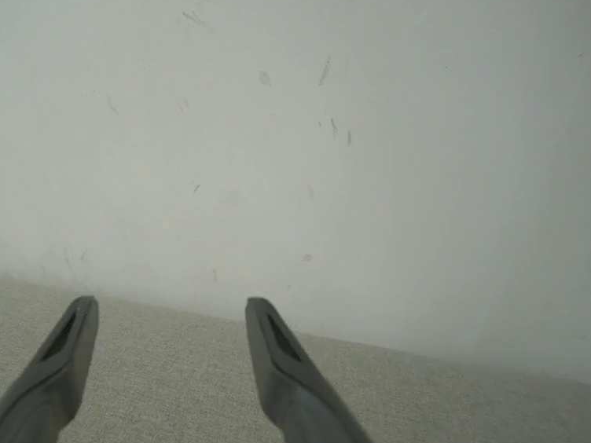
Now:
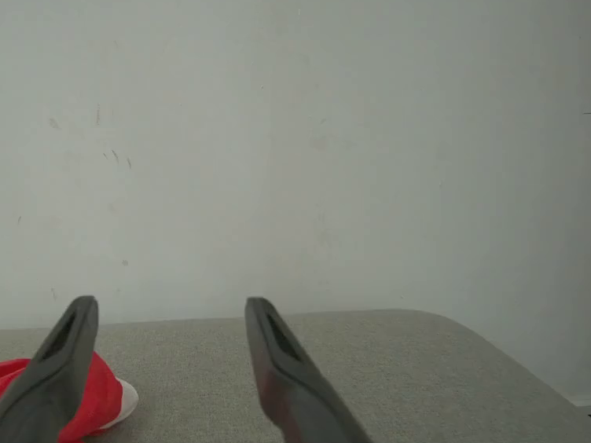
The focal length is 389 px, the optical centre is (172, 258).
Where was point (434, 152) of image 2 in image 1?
out of view
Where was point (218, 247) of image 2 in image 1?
[438, 265]
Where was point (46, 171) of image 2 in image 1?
[240, 138]
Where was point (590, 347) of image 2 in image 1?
out of view
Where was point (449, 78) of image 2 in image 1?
out of view
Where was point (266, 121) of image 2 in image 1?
[571, 108]
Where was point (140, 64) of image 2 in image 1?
[403, 8]
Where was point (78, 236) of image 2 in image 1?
[258, 218]
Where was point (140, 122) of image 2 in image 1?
[380, 89]
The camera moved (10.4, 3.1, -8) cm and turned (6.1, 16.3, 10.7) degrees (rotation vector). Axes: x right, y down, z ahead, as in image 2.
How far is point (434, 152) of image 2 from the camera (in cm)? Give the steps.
Same point in image 1: out of view, so can't triangulate
Depth by eye ≈ 53.2 cm
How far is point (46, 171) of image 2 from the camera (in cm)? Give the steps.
Same point in image 1: (240, 138)
Lens distortion: small
Corrected for the turn = (240, 138) rotated by (-6.1, -16.3, -10.7) degrees = (110, 182)
Parallax in x = 110 − 46 = 64 px
Pixels from centre = 110 − 172 = -62 px
Depth = (focal length × move right − pixels from centre × move ahead) ÷ parallax = (389 × 10.4 − (-62) × (-8)) ÷ 64 = (4045.6 − 496) ÷ 64 = 3549.6 ÷ 64 = 55.5 cm
